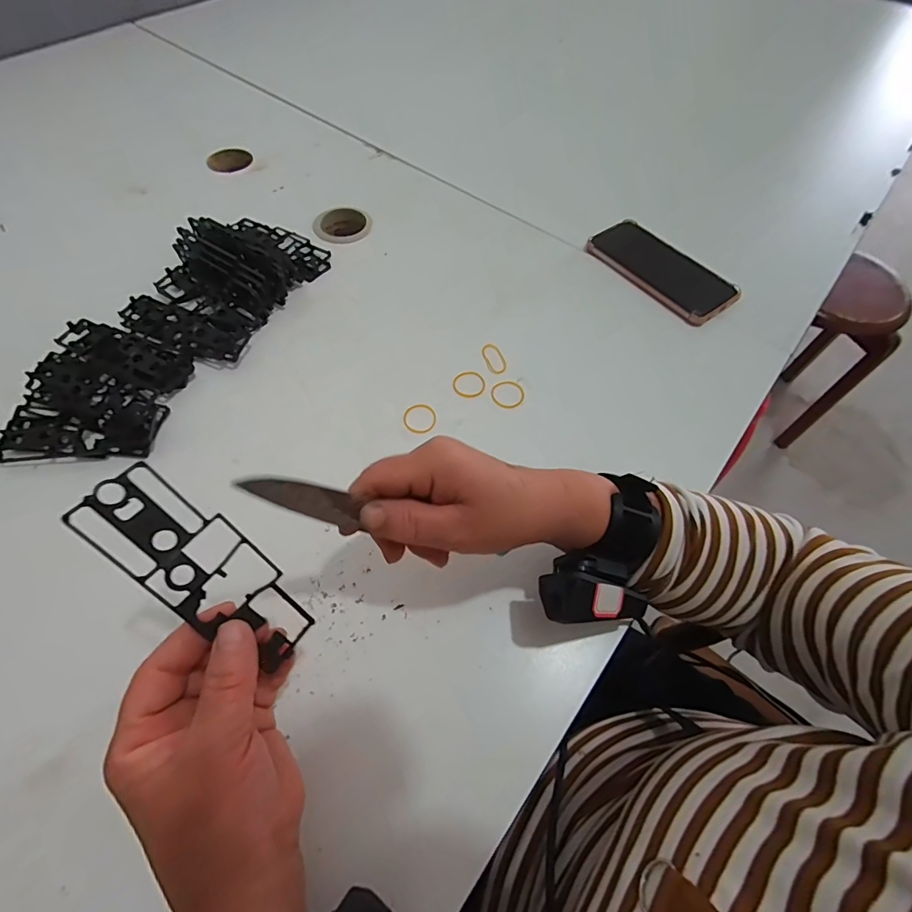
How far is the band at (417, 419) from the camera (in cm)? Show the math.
Endpoints: (402, 419), (437, 419)
Physical span ≈ 3.0 cm
Apparent span = 437 − 402 = 35 px
Focal length ≈ 450 px
Distance = focal length × physical span / apparent span = 450 × 3.0 / 35 = 38.6 cm
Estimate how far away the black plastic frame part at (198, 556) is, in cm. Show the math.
Endpoints: (93, 488), (293, 653)
Physical span ≈ 12.7 cm
Apparent span = √((293 − 93)² + (653 − 488)²) = 259 px
Distance = focal length × physical span / apparent span = 450 × 12.7 / 259 = 22.1 cm
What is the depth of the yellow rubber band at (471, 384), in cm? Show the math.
Endpoints: (452, 384), (486, 384)
Physical span ≈ 3.1 cm
Apparent span = 486 − 452 = 34 px
Distance = focal length × physical span / apparent span = 450 × 3.1 / 34 = 41.0 cm
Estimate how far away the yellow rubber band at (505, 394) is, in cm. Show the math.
Endpoints: (489, 393), (525, 393)
Physical span ≈ 3.3 cm
Apparent span = 525 − 489 = 36 px
Distance = focal length × physical span / apparent span = 450 × 3.3 / 36 = 41.2 cm
